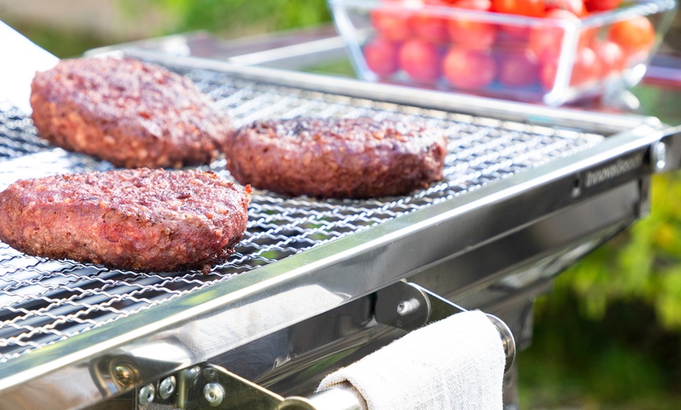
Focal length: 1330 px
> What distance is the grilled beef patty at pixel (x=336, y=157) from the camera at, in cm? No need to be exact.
62 cm
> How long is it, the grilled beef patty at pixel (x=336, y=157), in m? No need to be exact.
0.10 m
